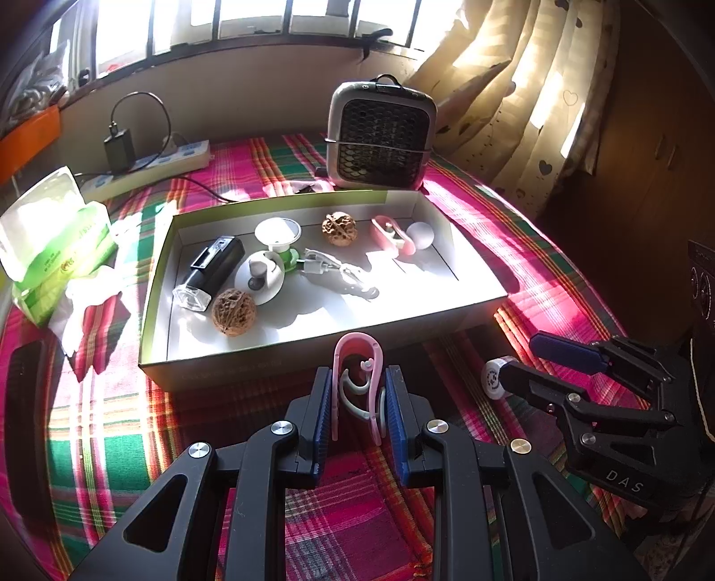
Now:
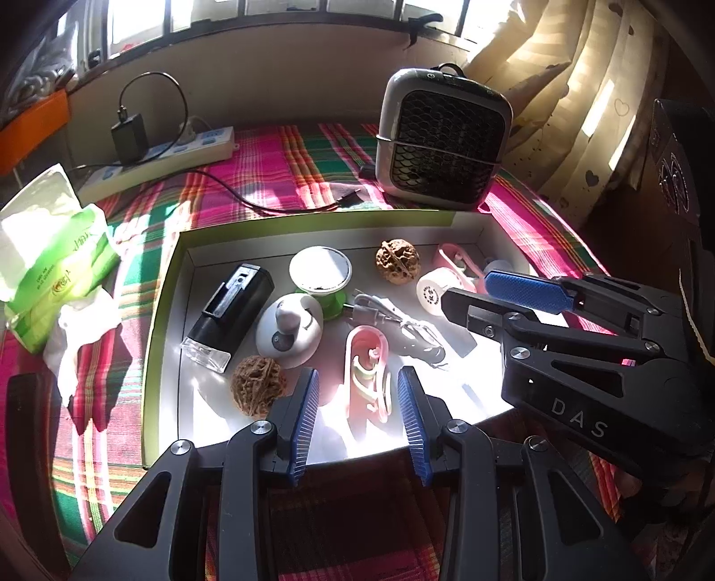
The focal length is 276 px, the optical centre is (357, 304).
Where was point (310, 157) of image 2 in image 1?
[275, 163]
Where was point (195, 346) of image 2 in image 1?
[184, 290]
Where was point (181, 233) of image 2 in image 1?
[174, 217]
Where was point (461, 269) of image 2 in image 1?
[390, 234]
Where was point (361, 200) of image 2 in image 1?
[314, 191]
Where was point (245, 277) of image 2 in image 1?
[222, 244]
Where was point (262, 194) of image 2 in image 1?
[235, 192]
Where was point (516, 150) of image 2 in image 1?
[464, 147]
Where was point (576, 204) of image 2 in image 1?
[532, 193]
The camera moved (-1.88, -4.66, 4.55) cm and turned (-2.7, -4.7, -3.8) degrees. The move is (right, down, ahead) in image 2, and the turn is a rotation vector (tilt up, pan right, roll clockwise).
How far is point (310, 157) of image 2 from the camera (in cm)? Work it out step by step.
Match in image 1: (275, 163)
Lens distortion: too large to triangulate
Estimated depth ≈ 30.3 cm
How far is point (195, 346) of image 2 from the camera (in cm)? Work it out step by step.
Match in image 1: (184, 290)
Lens distortion: too large to triangulate
Estimated depth ≈ 12.2 cm
